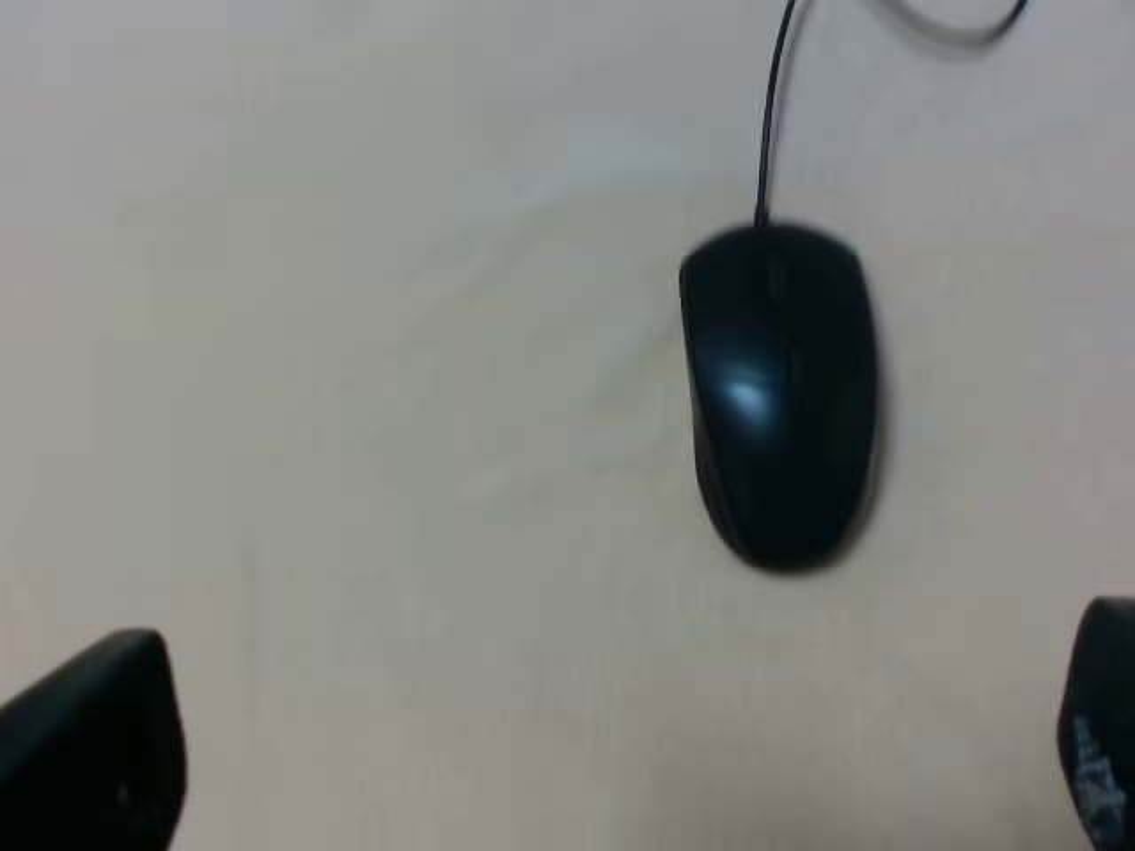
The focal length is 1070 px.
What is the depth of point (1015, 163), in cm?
36.4
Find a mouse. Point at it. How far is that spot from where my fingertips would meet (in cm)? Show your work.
Where the fingertips would meet: pixel (607, 693), depth ≈ 12.4 cm
Mouse: pixel (781, 389), depth ≈ 32.4 cm
Ahead = object depth - fingertip depth = 32.4 - 12.4 = 20.0 cm
Right of the fingertips ≈ 5.8 cm
Down from the fingertips ≈ -4.3 cm
Distance = √(ahead² + right² + down²) = √(20.0² + 5.8² + (-4.3)²) = 21.3 cm
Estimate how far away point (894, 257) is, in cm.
36.0
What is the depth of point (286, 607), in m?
0.347
